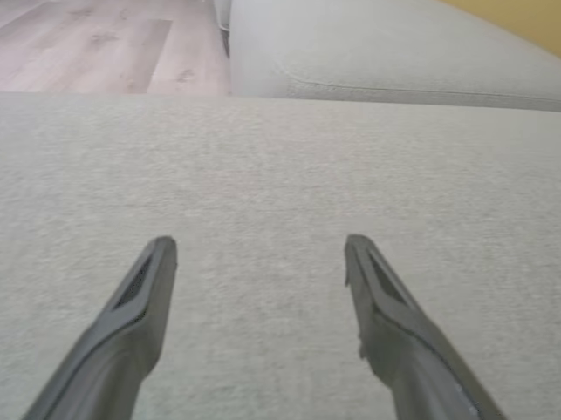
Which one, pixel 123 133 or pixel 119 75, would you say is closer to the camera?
pixel 123 133

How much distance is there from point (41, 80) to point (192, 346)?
1460 mm

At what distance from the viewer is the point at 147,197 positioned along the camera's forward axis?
223 millimetres

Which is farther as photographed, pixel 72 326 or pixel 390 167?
pixel 390 167

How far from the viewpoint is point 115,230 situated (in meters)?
0.199

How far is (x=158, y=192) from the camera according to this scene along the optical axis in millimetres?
228

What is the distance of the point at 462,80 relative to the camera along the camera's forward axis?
0.599m

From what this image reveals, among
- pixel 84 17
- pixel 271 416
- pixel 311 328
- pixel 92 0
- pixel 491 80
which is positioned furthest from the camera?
pixel 92 0

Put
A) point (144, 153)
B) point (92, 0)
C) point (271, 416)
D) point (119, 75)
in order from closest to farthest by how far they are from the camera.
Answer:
1. point (271, 416)
2. point (144, 153)
3. point (119, 75)
4. point (92, 0)

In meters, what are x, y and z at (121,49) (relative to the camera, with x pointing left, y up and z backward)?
(0.640, 0.650, -1.686)

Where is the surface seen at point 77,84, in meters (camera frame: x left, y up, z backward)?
(0.649, 0.404, -1.327)

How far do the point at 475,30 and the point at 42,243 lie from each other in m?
0.831

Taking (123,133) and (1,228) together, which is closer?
(1,228)

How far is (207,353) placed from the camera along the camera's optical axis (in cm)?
15.3

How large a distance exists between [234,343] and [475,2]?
123.4cm

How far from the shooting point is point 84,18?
6.633ft

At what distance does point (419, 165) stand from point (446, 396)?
0.230 m

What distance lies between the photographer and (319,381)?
15.0 centimetres

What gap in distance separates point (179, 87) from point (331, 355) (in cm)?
136.2

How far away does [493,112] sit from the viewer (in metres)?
0.399

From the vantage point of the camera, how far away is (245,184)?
0.241 meters

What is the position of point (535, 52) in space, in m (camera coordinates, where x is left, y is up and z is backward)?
(-0.432, 0.268, -0.739)

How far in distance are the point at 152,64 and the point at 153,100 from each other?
4.409ft
